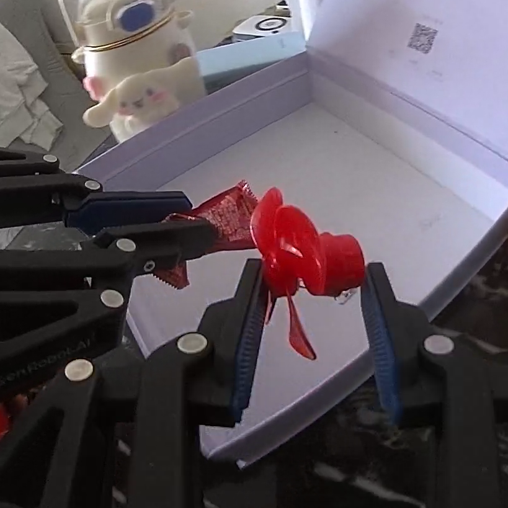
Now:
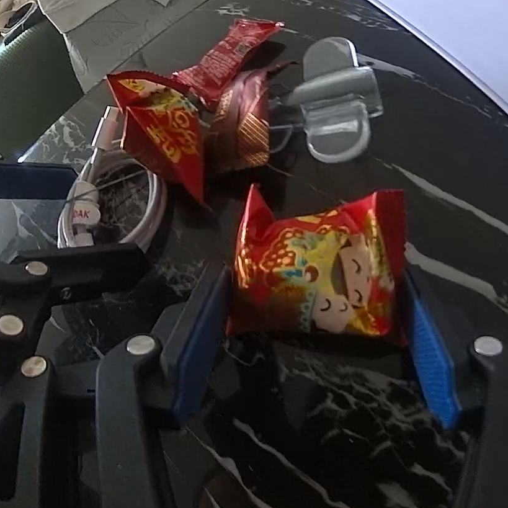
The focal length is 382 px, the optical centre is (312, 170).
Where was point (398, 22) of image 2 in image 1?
hidden
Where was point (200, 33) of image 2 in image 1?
hidden
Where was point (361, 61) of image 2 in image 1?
hidden
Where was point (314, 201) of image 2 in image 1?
hidden
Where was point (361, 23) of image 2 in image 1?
hidden
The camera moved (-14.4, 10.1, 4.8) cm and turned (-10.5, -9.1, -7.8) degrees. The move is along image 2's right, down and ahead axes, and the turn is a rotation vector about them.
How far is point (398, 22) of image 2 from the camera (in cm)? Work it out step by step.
Match in image 1: hidden, so can't triangulate
Estimated depth ≈ 21.1 cm
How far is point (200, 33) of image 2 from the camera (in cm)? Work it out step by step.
Match in image 1: hidden, so can't triangulate
Estimated depth ≈ 23.9 cm
